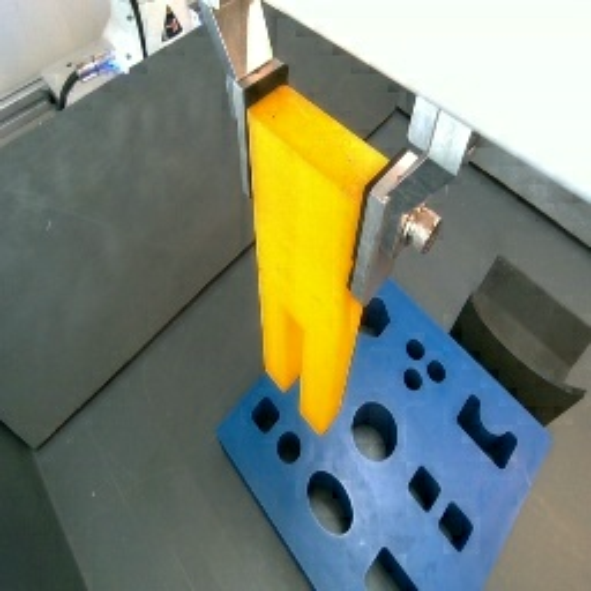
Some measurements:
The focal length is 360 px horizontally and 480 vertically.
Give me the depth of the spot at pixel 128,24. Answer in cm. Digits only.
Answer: 57.2
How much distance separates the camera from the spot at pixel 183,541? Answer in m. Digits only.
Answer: 0.348
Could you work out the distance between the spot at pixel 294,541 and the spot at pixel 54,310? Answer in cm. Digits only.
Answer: 29.3
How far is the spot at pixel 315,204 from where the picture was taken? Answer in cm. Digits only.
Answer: 12.9
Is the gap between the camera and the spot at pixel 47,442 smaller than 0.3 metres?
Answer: nope
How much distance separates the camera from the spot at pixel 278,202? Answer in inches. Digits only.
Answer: 5.7
